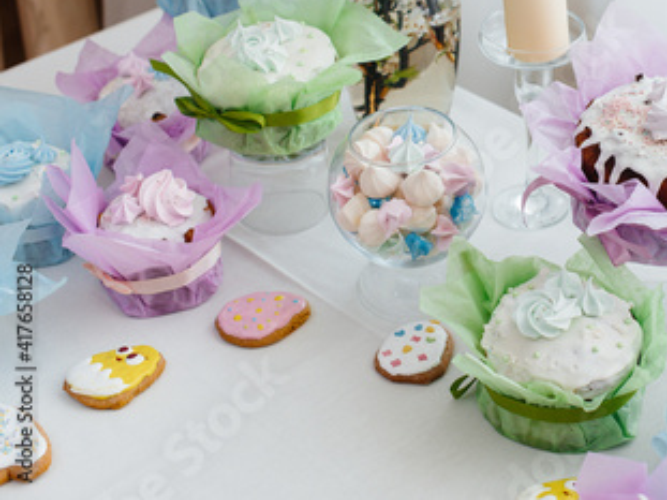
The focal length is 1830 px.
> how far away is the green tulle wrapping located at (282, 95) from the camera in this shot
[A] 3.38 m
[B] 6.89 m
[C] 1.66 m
C
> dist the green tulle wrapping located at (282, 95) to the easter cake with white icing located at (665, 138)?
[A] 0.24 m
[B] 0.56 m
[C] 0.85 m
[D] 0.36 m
D
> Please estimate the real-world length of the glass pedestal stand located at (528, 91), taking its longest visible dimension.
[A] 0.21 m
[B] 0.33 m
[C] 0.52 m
A
